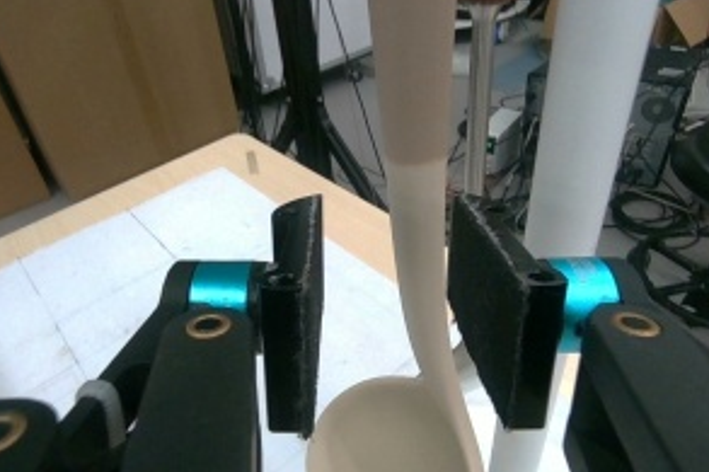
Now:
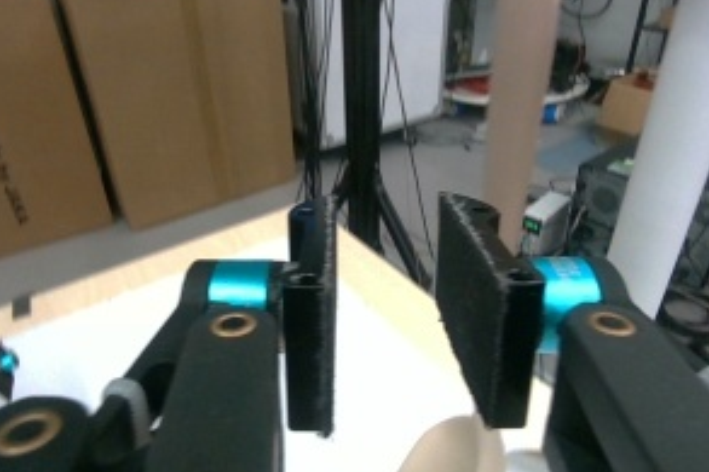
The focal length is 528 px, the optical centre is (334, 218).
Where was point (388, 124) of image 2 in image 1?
[327, 60]
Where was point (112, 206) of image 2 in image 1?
[47, 179]
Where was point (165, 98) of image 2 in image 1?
[84, 52]
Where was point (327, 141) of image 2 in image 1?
[268, 85]
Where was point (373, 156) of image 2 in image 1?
[315, 92]
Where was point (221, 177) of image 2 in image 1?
[160, 134]
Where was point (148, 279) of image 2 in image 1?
[67, 232]
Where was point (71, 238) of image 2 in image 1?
[6, 217]
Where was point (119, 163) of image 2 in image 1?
[45, 130]
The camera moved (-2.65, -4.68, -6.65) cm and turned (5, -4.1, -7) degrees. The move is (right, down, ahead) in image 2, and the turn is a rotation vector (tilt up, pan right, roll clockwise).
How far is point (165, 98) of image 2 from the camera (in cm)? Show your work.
Match in image 1: (84, 52)
Lens distortion: small
Corrected for the turn = (84, 52) rotated by (-5, 4.1, 7) degrees = (152, 80)
Shift in y = 80 - 98 = -18 px
Pixels from centre = 80 - 218 = -138 px
Depth = (focal length · move down - pixels from centre · move ahead) / shift = (528 · (-4.68) - (-138) · (-6.65)) / (-18) = (-2471.04 - 917.7) / (-18) = -3388.74 / (-18) = 188.3 cm
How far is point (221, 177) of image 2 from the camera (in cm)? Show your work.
Match in image 1: (160, 134)
Lens distortion: small
Corrected for the turn = (160, 134) rotated by (-5, 4.1, 7) degrees = (211, 164)
Shift in y = 164 - 177 = -13 px
Pixels from centre = 164 - 218 = -54 px
Depth = (focal length · move down - pixels from centre · move ahead) / shift = (528 · (-4.68) - (-54) · (-6.65)) / (-13) = (-2471.04 - 359.1) / (-13) = -2830.14 / (-13) = 217.7 cm
